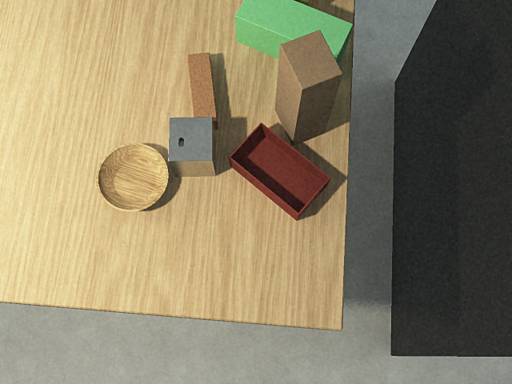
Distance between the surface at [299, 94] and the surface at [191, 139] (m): 0.172
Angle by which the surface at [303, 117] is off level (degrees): 90
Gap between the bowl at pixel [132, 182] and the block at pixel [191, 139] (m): 0.006
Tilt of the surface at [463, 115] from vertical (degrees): 0
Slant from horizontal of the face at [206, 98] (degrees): 0
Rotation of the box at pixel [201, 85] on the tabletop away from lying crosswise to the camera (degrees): 83
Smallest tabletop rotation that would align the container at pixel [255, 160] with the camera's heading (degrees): 49
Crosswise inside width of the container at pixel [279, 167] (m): 0.067
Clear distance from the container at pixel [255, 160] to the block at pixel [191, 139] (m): 0.020
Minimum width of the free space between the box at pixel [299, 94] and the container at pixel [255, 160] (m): 0.013
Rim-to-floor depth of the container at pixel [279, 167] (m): 0.034
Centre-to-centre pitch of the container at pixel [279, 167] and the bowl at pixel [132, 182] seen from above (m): 0.208
